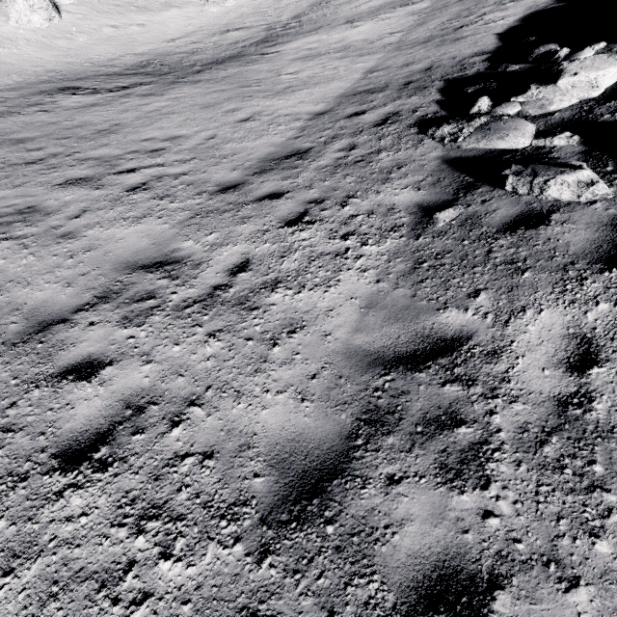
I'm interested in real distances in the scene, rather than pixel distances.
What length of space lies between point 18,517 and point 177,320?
230 centimetres

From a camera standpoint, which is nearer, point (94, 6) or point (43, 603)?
point (43, 603)

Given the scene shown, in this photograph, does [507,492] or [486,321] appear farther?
[486,321]

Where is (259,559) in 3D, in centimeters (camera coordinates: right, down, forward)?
(-37, 190, 234)

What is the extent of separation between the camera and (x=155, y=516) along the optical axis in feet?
8.50

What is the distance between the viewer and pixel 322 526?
95.3 inches

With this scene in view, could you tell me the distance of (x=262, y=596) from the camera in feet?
7.19

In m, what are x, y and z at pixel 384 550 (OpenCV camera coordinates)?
(0.55, 1.78, 2.26)

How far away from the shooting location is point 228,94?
11.0 meters

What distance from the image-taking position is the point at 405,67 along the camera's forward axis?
1010cm

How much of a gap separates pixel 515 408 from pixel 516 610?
144 centimetres

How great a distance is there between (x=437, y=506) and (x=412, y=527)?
255 mm

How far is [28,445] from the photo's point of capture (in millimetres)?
3072

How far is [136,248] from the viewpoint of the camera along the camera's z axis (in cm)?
527

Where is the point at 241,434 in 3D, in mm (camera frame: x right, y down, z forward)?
(-652, 1223, 3000)

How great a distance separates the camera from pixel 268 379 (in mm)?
3381

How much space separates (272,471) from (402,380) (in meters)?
1.54

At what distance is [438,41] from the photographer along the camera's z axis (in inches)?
437

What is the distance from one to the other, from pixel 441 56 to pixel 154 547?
13.7 metres

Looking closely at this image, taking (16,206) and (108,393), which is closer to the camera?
(108,393)

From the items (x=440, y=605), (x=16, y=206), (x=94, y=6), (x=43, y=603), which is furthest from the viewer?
(x=94, y=6)

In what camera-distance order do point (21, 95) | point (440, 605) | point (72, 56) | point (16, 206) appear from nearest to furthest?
point (440, 605) → point (16, 206) → point (21, 95) → point (72, 56)

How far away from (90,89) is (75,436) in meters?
16.7
